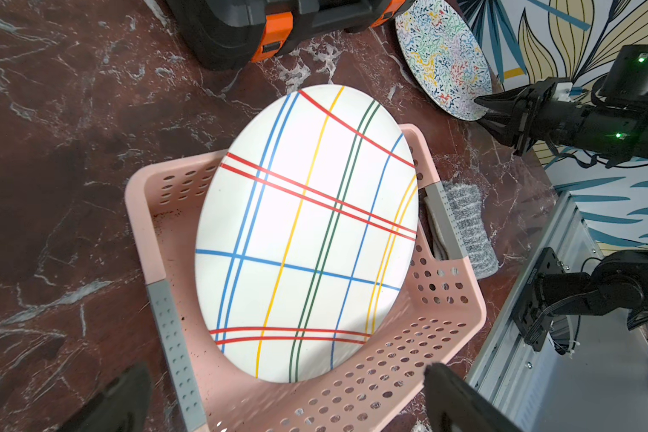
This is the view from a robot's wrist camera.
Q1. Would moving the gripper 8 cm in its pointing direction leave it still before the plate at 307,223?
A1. yes

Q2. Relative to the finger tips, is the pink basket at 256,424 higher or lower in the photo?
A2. lower

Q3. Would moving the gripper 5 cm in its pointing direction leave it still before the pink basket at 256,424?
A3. yes

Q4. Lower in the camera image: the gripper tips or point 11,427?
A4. point 11,427

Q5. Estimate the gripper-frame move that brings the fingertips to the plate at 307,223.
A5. right 1.9 cm; down 3.4 cm; forward 16.0 cm

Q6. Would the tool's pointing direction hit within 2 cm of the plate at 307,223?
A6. no

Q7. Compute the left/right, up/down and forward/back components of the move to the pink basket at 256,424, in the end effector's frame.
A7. left 2.4 cm; down 16.9 cm; forward 7.8 cm

